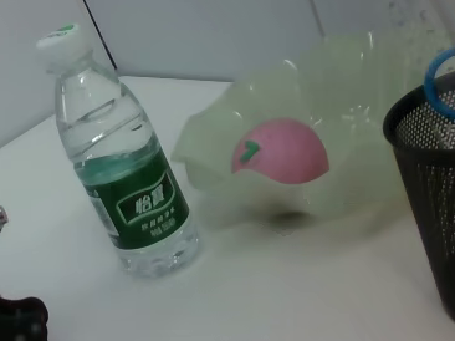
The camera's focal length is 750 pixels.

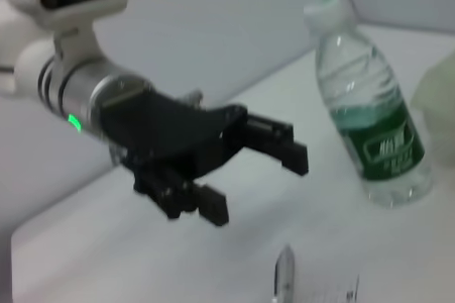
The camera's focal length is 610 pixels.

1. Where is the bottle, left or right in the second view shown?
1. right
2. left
1
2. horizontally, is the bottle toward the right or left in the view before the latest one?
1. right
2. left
2
